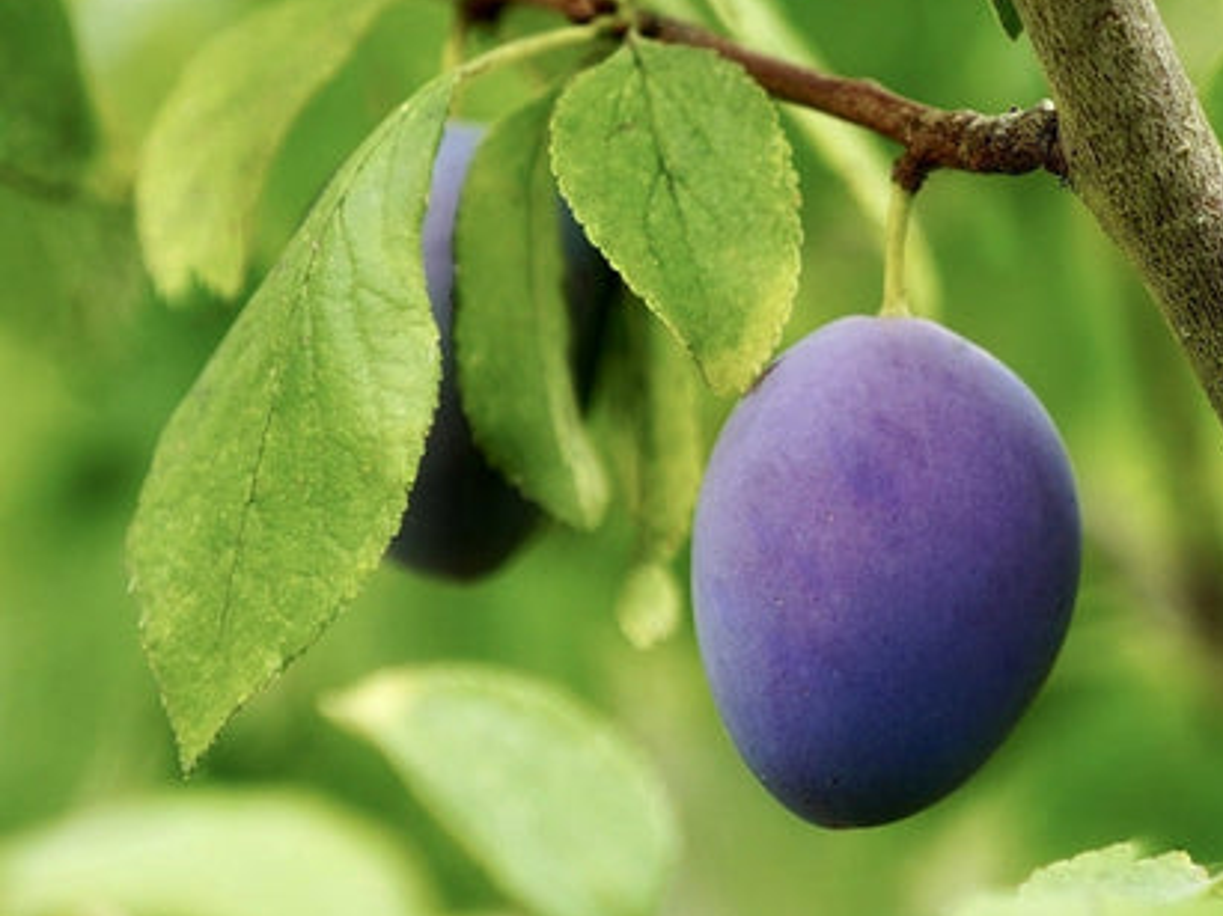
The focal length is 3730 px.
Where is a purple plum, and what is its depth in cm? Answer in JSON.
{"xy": [879, 569], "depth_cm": 32.2}
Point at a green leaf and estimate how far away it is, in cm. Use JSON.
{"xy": [296, 441], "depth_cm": 32.1}
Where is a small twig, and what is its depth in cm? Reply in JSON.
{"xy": [599, 7], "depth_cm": 35.4}
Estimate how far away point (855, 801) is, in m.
0.33
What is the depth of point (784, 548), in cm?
32.3
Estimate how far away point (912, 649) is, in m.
0.32
